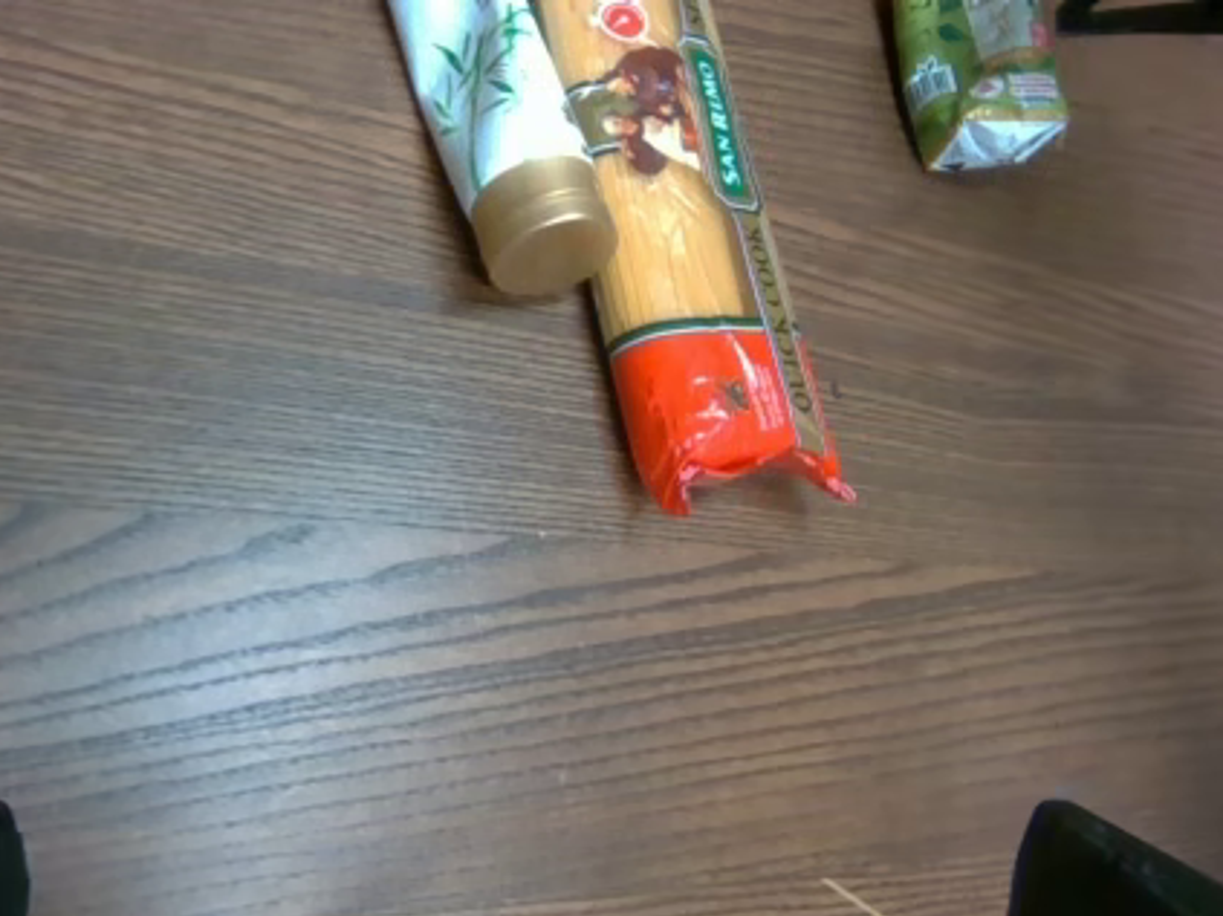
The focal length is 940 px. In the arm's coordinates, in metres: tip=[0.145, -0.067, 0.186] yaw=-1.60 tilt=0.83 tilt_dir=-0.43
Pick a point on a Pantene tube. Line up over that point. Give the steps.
Pantene tube: pixel (484, 76)
Spot straight below the gripper: (233, 819)
Offset right in the picture ≈ 0.060 m
Offset up in the picture ≈ 0.252 m
Picture right, in the arm's axes = (cos(yaw), sin(yaw)) = (cos(-1.60), sin(-1.60)) = (-0.029, -1.000)
Picture up, in the arm's axes = (-sin(yaw), cos(yaw)) = (1.000, -0.029)
Move = offset right × picture right + offset up × picture up = 0.060 × (-0.029, -1.000) + 0.252 × (1.000, -0.029) = (0.250, -0.067) m
New position = tip + move = (0.145, -0.067) + (0.250, -0.067) = (0.395, -0.134) m
Distance to move = √(0.250² + (-0.067)²) = 0.259 m
Lined up before the move (within 0.02 m)? 0.259 ≥ 0.02, so no
